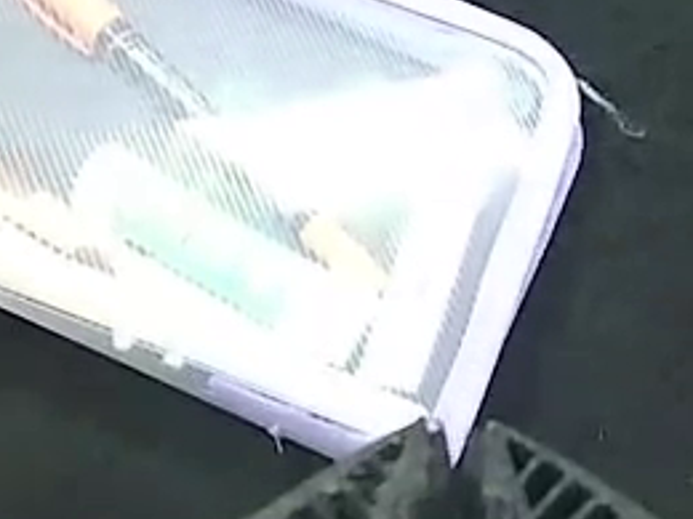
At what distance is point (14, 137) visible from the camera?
12.61 inches

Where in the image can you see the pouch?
[150, 113]

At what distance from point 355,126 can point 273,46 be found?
3.2 centimetres

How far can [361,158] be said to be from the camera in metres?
0.311

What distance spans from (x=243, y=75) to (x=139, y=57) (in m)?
0.027

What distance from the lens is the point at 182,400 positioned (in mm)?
329

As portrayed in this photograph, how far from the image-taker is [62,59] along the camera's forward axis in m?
0.327

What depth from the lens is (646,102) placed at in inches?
13.92

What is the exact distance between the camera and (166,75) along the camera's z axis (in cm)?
32.4

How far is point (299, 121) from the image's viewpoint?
31.7cm

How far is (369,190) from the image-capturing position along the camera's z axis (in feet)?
1.005

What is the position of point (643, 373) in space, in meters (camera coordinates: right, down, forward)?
(0.082, 0.032, 0.329)

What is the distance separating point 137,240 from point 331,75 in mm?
65

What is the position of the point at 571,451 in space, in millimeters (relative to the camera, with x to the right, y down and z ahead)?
(61, 52, 323)

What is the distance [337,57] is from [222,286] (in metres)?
0.069
